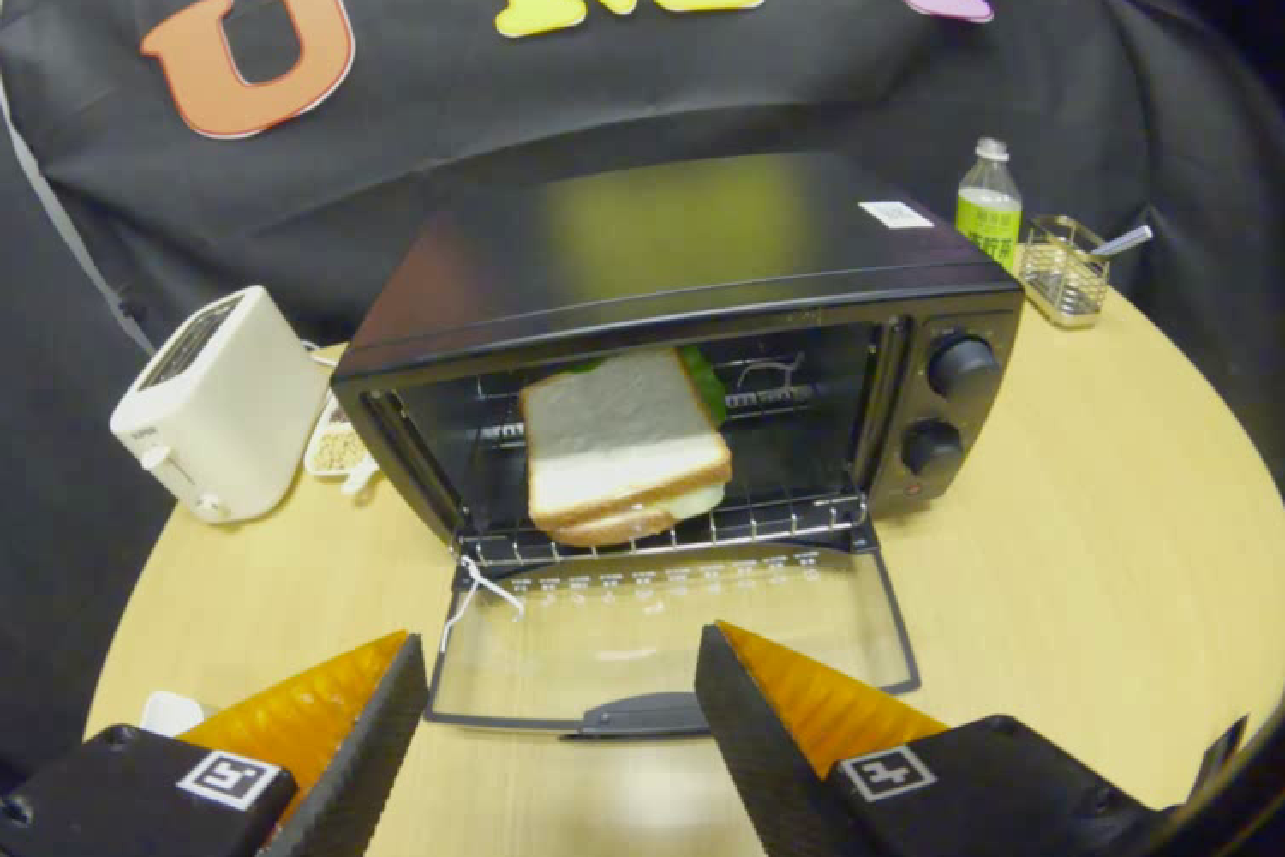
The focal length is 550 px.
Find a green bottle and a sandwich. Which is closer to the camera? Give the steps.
Green bottle: pixel (984, 191), depth ≈ 32.8 cm
Sandwich: pixel (626, 448), depth ≈ 27.4 cm
Comparison: 27.4 < 32.8
Closer to the camera: sandwich
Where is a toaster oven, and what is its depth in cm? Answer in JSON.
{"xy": [763, 259], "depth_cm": 23.0}
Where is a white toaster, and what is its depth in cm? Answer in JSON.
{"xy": [215, 413], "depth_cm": 39.6}
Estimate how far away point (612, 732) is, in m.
0.248
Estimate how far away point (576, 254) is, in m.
0.271
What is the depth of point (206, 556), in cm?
42.6
